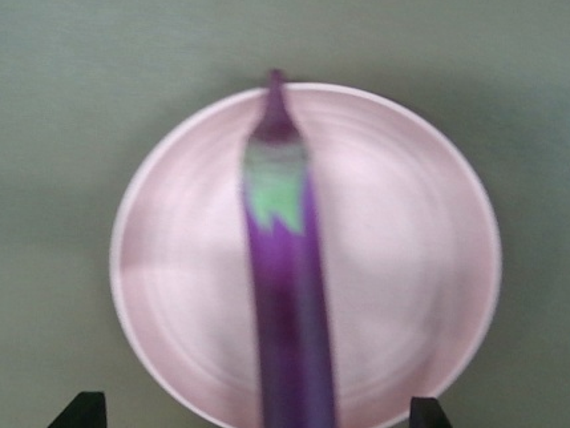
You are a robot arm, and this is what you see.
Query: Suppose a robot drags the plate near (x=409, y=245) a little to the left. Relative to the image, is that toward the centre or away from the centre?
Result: toward the centre
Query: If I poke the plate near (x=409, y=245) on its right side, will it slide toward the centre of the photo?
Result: yes
